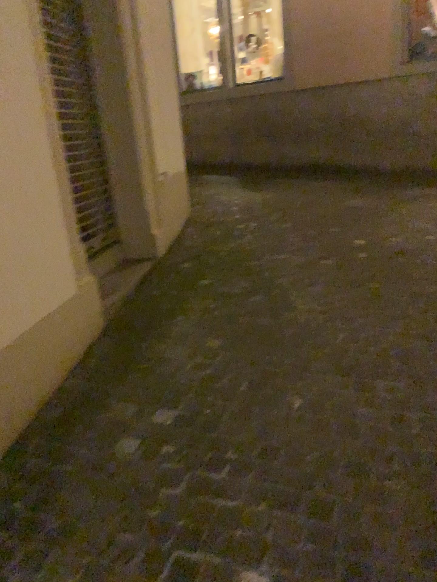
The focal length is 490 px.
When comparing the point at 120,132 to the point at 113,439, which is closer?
the point at 113,439

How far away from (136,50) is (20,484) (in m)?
3.29

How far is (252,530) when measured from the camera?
4.94ft

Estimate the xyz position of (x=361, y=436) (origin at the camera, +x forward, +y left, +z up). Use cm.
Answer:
(186, -55, -58)

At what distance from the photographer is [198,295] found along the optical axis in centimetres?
320

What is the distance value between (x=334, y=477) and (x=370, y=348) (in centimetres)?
92

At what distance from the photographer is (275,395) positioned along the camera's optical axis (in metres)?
2.14

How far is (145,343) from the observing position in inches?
104

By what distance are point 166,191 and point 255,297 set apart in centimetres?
174

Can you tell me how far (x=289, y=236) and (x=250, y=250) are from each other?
476 millimetres

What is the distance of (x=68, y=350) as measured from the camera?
2486 mm

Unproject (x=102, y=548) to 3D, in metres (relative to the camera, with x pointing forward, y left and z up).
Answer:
(1.48, 0.35, -0.80)

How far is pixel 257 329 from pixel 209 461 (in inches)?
40.4

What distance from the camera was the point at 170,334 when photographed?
2725mm

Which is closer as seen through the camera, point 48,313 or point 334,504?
point 334,504

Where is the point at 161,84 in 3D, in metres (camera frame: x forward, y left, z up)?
(4.24, 0.49, 1.75)

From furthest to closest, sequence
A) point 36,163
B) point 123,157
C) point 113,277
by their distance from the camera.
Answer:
point 123,157
point 113,277
point 36,163

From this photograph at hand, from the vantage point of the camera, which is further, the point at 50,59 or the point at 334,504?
the point at 50,59

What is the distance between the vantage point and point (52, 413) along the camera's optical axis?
2.12 metres

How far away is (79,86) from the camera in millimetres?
3529

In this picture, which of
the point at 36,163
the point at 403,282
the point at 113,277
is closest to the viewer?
the point at 36,163

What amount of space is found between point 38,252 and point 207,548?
1460mm

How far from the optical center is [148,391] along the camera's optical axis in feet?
7.31
